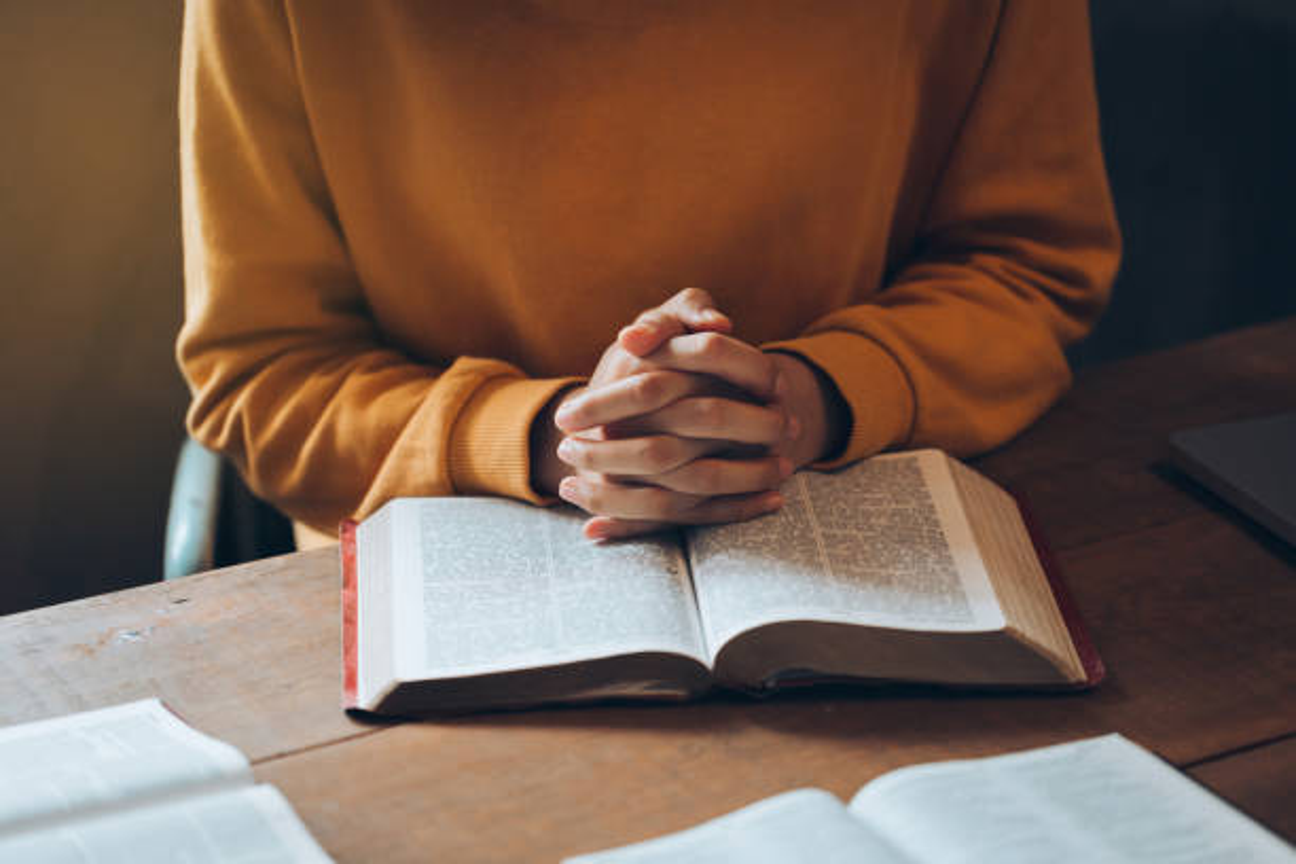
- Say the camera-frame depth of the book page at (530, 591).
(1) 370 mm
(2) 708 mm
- 2
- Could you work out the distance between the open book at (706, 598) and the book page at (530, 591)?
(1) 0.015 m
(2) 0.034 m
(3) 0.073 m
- 3
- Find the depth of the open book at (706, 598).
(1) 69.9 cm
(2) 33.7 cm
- 1
